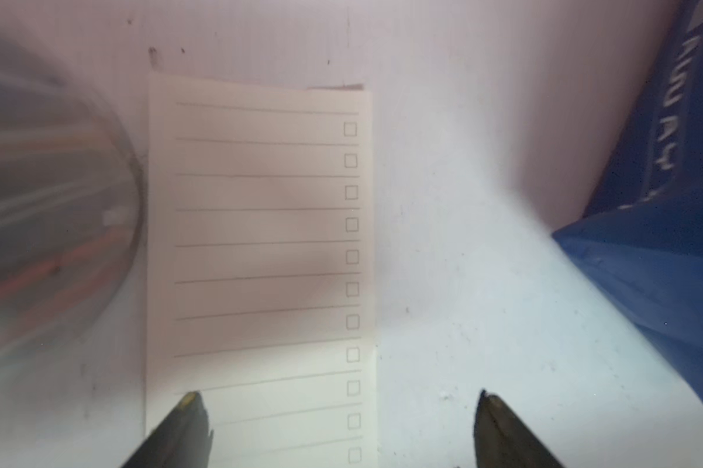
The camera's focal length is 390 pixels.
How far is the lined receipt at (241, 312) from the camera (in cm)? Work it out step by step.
Actual size ≈ 7.1 cm
Edges: (147, 312), (375, 312)
Size in pixels = 375 − 147 = 228 px
Distance from the camera = focal length × actual size / size in pixels = 390 × 7.1 / 228 = 12.1 cm
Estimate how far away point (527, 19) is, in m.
0.158
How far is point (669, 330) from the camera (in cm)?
13.9
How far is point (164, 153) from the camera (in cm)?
11.8
